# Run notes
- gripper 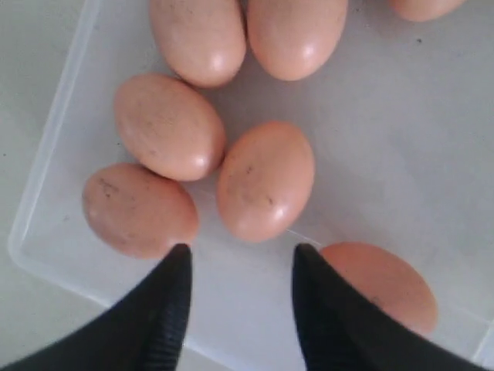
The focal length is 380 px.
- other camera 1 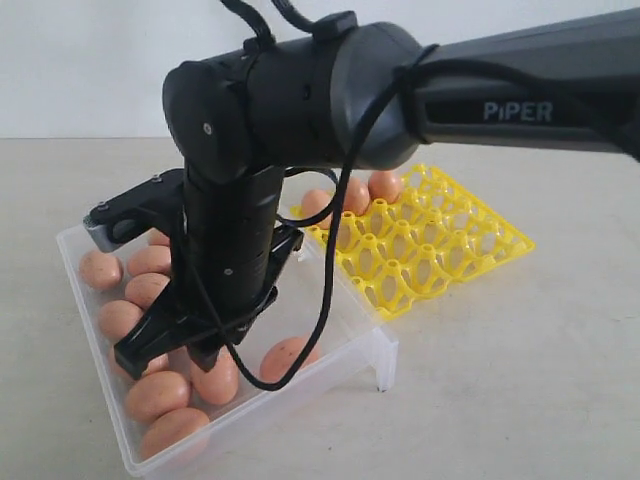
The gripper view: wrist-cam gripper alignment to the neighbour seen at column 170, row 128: left 31mm, up 32mm
